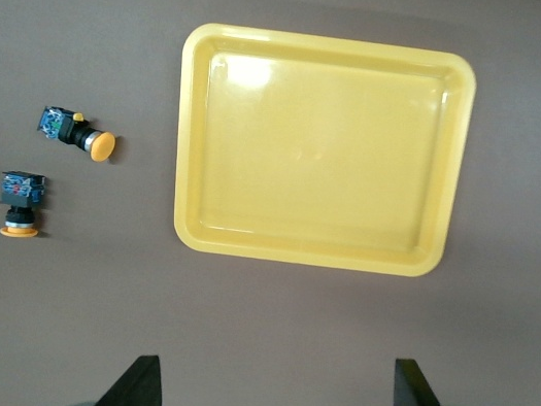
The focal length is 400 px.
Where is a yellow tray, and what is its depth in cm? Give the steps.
Pixel: (320, 147)
Endpoints: (178, 134), (460, 168)
Apparent size = √((460 - 178)² + (168 - 134)²) = 284 px
Actual size ≈ 33.6 cm
Distance = focal length · actual size / apparent size = 400 · 33.6 / 284 = 47.3 cm
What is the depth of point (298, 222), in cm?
51.4
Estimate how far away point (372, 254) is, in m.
0.513
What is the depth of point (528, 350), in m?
0.544
